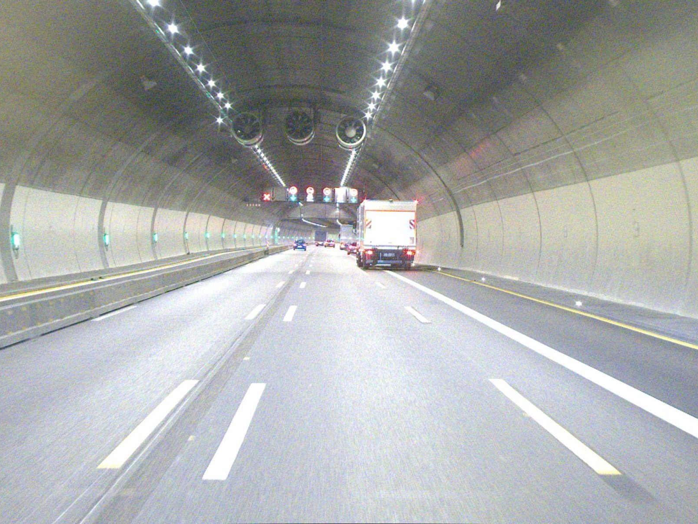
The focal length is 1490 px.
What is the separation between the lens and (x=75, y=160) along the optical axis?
52.1 m

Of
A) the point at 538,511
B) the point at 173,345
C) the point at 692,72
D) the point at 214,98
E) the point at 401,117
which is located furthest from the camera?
the point at 401,117

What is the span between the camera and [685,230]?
99.6ft

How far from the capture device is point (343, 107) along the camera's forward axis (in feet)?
247

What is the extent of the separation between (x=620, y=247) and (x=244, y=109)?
38177 mm

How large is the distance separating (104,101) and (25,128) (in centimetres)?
671

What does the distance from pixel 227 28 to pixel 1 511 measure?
39.1 m

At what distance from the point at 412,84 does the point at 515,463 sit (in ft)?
151

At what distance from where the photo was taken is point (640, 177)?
33.8m

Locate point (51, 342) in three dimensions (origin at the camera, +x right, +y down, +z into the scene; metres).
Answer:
(-4.16, 1.12, 20.91)

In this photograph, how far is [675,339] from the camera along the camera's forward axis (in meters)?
22.9

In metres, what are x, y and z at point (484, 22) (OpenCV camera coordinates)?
(3.28, -5.75, 36.09)

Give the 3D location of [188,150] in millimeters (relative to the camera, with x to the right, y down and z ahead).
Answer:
(-8224, -5643, 76405)

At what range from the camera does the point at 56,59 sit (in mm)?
38524

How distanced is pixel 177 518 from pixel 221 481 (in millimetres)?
1104

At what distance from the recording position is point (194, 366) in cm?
1735

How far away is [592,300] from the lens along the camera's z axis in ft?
116

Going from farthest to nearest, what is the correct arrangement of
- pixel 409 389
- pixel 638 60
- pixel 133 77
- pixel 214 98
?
pixel 214 98 → pixel 133 77 → pixel 638 60 → pixel 409 389

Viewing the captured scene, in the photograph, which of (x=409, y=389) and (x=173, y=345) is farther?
(x=173, y=345)

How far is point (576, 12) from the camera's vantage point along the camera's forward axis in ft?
95.4

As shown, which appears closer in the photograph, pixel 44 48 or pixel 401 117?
pixel 44 48

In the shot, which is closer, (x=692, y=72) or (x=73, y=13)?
(x=692, y=72)

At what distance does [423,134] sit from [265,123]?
25.4 ft
